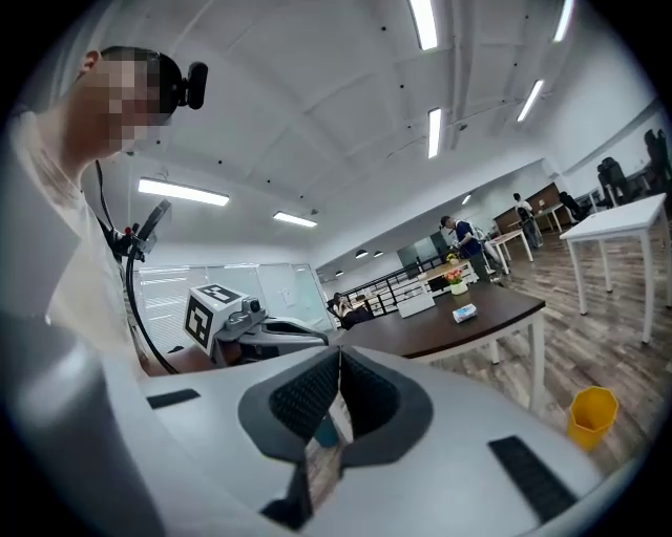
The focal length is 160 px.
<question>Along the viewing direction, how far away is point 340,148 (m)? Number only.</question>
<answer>2.84</answer>
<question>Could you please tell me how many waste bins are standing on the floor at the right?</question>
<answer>Just one.</answer>
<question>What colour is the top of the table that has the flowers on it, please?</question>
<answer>Dark brown.</answer>
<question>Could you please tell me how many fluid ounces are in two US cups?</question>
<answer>Two US cups equal 16 US fluid ounces.</answer>
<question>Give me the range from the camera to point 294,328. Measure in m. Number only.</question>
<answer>0.21</answer>
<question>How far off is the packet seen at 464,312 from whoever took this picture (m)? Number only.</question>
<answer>0.62</answer>
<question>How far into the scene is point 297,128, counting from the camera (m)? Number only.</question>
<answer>2.11</answer>
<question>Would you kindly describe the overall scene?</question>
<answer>This is a wide fisheye view of a bright, open indoor room with white walls, long ceiling lights and a wood-look floor. A person wearing head-mounted gear stands close by on the left, next to a gripper device with black-and-white markers. Tables and several other people can be seen further back.</answer>
